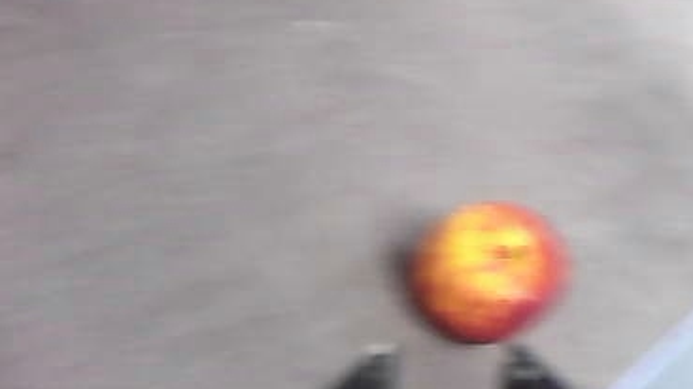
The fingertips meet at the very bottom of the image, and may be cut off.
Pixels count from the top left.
| jaw tips to the apple forward along the gripper's pointing direction | 0.263 m |
| sideways alignment to the apple | 0.018 m to the right |
